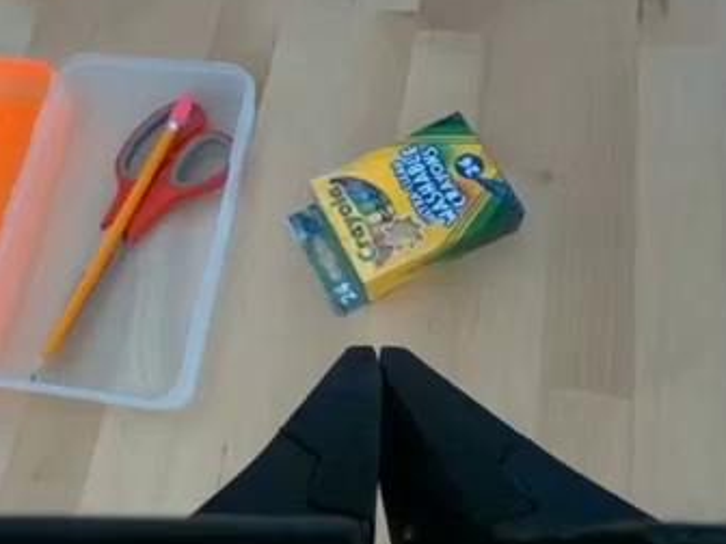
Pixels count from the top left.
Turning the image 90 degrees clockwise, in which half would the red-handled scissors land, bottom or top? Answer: top
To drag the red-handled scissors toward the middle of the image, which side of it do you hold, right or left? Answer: right
